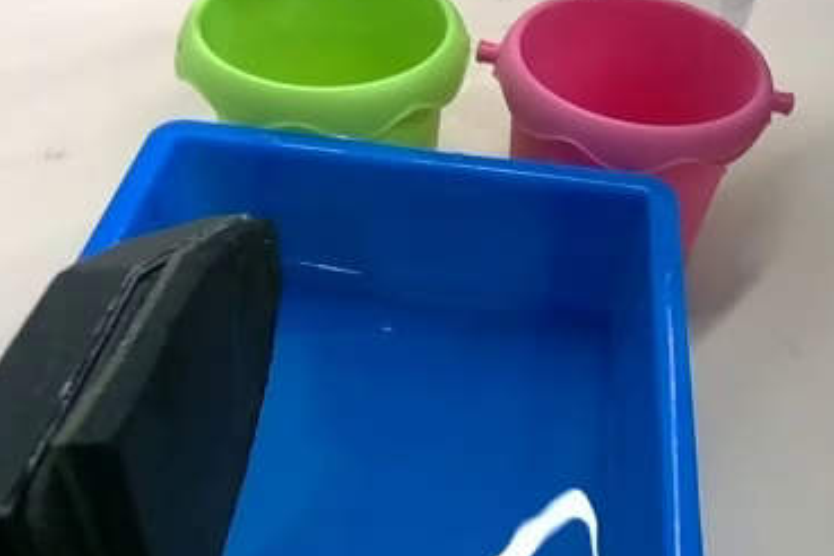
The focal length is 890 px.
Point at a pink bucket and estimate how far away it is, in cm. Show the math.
Location: (620, 77)
Opposite edges: (511, 29), (738, 155)
Size in pixels = sqrt((738 - 511)^2 + (155 - 29)^2) = 260 px
Real size: about 10.1 cm
Depth = focal length * real size / size in pixels = 890 * 10.1 / 260 = 34.6 cm
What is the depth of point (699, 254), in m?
0.399
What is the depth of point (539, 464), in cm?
29.7
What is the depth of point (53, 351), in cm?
6.4
